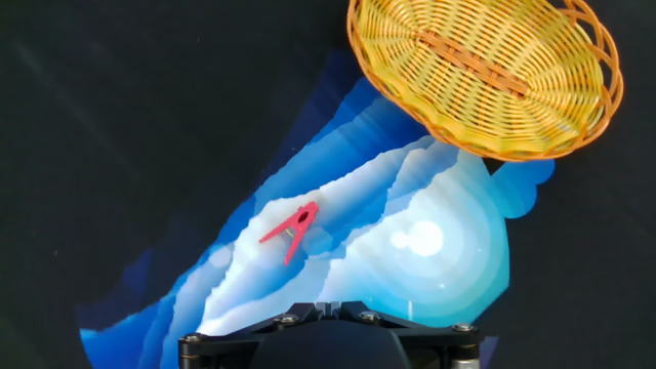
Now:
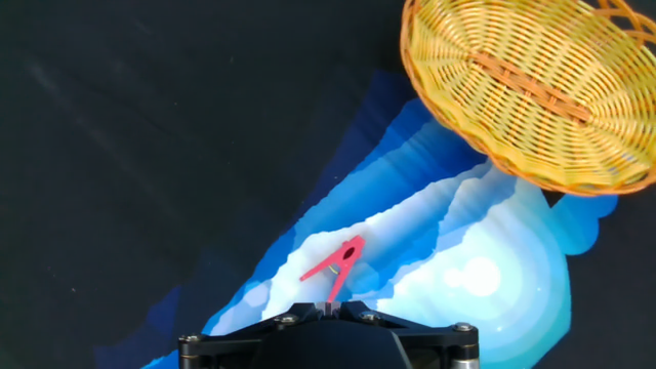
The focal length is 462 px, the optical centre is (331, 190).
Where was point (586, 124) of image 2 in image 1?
[524, 97]
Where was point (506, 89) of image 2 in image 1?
[451, 66]
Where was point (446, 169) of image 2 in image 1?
[394, 140]
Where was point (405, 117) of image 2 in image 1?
[357, 93]
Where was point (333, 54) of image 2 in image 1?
[290, 34]
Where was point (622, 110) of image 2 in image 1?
[558, 83]
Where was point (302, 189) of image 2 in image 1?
[262, 159]
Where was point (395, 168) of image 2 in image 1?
[347, 140]
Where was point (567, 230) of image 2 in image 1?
[506, 196]
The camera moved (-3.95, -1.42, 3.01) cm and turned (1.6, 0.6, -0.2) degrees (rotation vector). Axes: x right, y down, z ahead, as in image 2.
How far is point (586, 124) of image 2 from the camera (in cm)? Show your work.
Match in image 1: (524, 97)
Lens distortion: small
Without the rotation = (524, 97) rotated by (-1.6, -0.6, 0.2) degrees = (518, 111)
Parallax in x = 518 − 586 = -68 px
Pixels from centre = 518 − 331 = 187 px
Depth = (focal length × move right − pixels from centre × move ahead) ÷ parallax = (462 × (-3.95) − 187 × 3.01) ÷ (-68) = (-1824.9 − 562.87) ÷ (-68) = -2387.77 ÷ (-68) = 35.1 cm
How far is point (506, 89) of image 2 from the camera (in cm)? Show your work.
Match in image 1: (451, 66)
Lens distortion: small
Without the rotation = (451, 66) rotated by (-1.6, -0.6, 0.2) degrees = (445, 80)
Parallax in x = 445 − 506 = -61 px
Pixels from centre = 445 − 331 = 114 px
Depth = (focal length × move right − pixels from centre × move ahead) ÷ parallax = (462 × (-3.95) − 114 × 3.01) ÷ (-61) = (-1824.9 − 343.14) ÷ (-61) = -2168.04 ÷ (-61) = 35.5 cm
